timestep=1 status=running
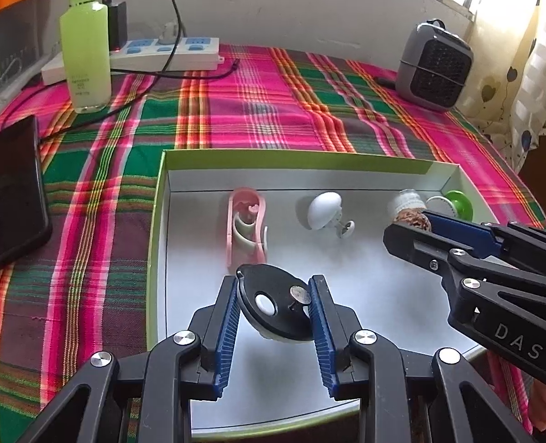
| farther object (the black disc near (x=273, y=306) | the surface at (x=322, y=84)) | the surface at (x=322, y=84) |
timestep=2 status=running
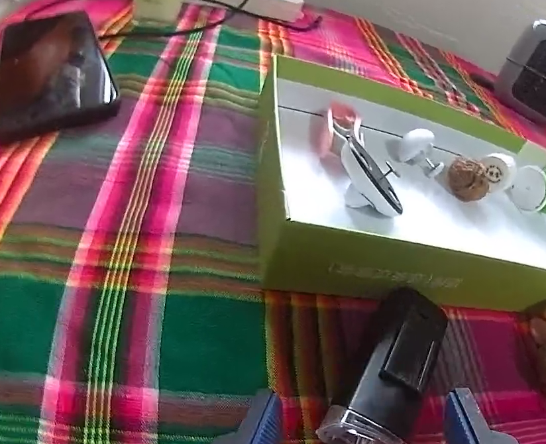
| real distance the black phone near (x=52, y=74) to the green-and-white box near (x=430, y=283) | 24.4 centimetres |
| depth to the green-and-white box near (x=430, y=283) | 15.5 centimetres |
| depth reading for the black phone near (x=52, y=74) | 21.6 centimetres |
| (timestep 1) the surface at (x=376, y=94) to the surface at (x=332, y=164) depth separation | 17.5 centimetres |
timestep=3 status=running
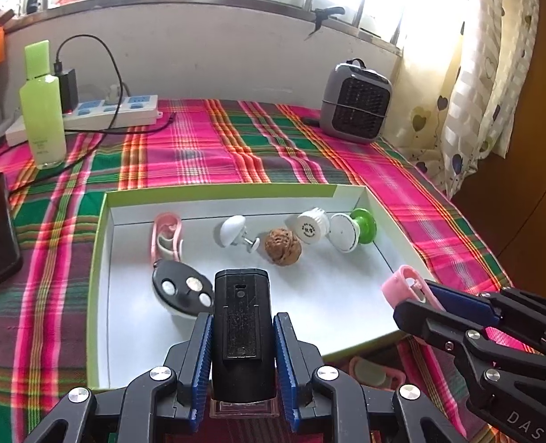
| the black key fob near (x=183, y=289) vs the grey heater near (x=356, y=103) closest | the black key fob |
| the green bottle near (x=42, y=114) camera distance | 20.3 centimetres |
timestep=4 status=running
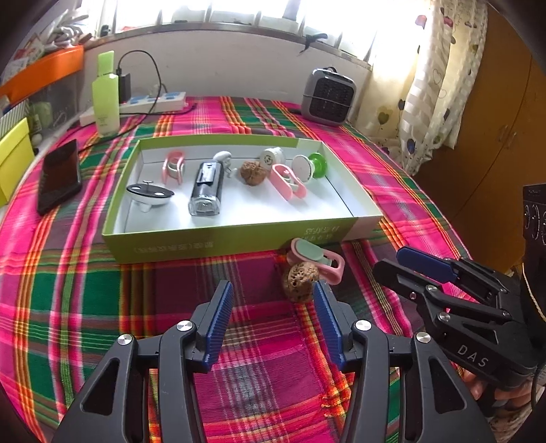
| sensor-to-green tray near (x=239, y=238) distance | 15.0 centimetres |
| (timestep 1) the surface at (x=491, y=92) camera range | 49.8 centimetres |
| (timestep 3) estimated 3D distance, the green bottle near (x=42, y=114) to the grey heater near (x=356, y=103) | 44.2 centimetres |
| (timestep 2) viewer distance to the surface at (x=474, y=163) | 23.0 centimetres |
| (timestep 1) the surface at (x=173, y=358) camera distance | 6.7 centimetres |
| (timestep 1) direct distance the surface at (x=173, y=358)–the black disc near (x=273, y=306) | 5.0 centimetres |
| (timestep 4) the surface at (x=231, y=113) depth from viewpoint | 38.2 centimetres |
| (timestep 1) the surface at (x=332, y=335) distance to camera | 7.9 centimetres |
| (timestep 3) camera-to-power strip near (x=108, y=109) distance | 32.5 centimetres |
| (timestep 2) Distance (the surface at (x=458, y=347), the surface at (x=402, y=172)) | 12.1 centimetres |
